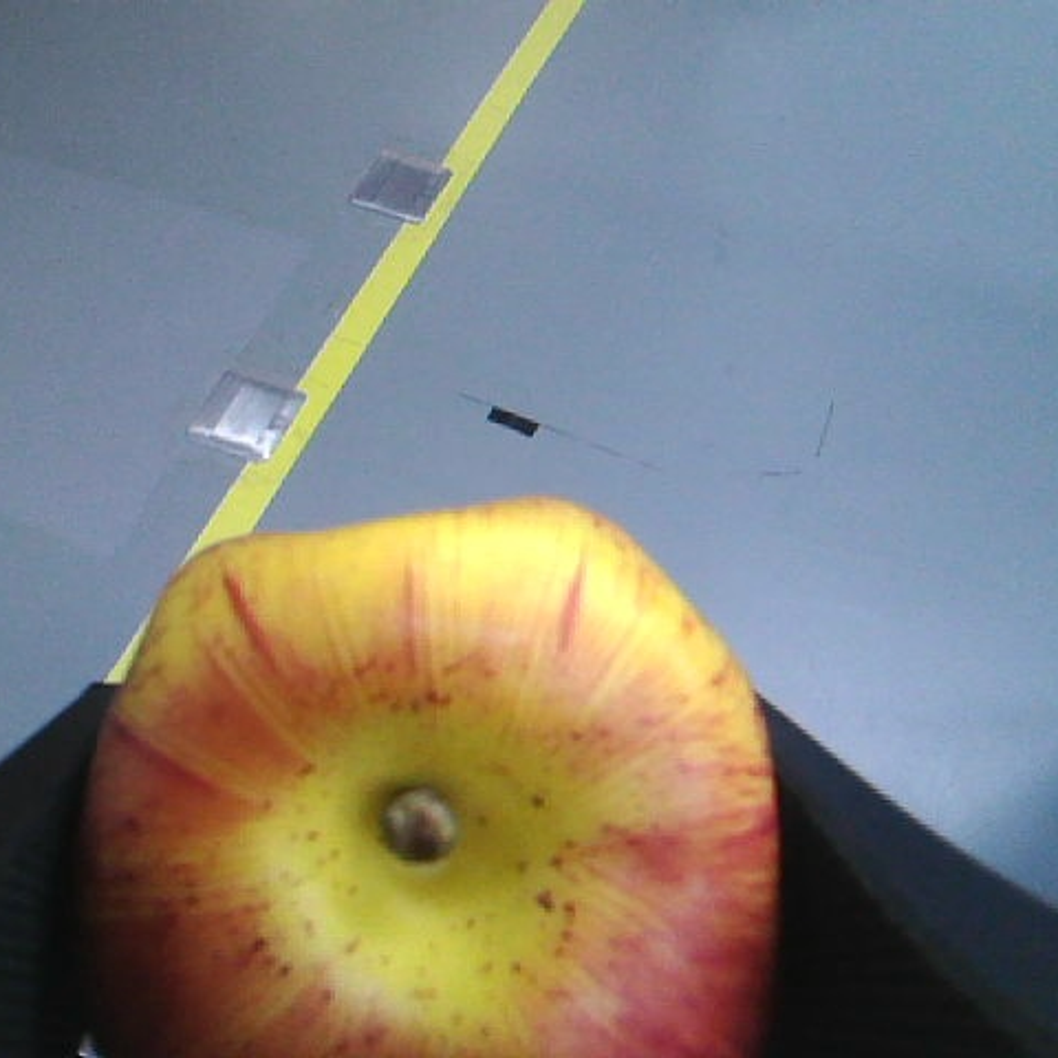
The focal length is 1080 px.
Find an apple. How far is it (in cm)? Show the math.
Location: (428, 794)
Endpoints: (91, 778), (772, 778)
Size in the image = 772 - 91 = 681 px
Real size ~ 6.0 cm
Depth = focal length * real size / size in the image = 1080 * 6.0 / 681 = 9.5 cm
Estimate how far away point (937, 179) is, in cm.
152.3
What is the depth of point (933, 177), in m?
1.526
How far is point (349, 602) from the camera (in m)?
0.095
